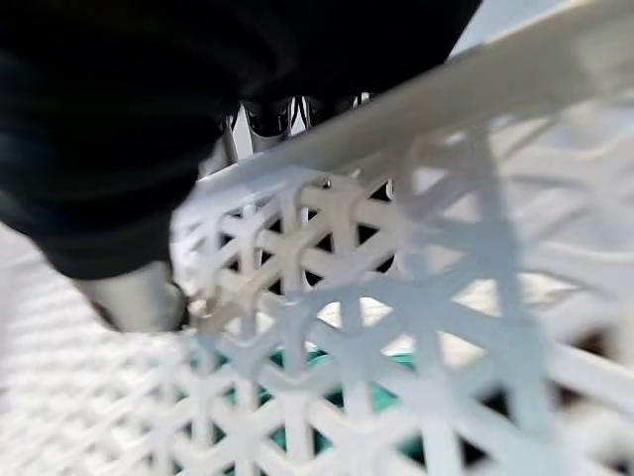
Comparing the spot at <270, 258> with the spot at <470, 207>, the nearer to the camera is the spot at <470, 207>.
The picture puts the spot at <620, 104> at a depth of 0.076 metres.
The spot at <620, 104> and the spot at <270, 258> are 0.104 metres apart.
The spot at <300, 170> sits 0.101 metres from the camera.
